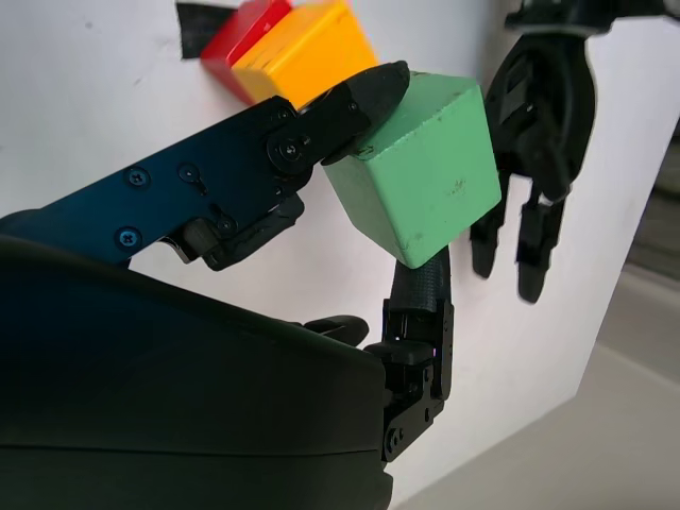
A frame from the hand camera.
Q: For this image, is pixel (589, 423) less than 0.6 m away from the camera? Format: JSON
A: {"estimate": false}
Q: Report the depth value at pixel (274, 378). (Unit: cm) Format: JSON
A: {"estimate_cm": 6.9}
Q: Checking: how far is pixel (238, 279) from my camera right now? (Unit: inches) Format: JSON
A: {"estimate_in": 11.9}
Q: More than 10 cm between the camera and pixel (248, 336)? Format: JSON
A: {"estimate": false}
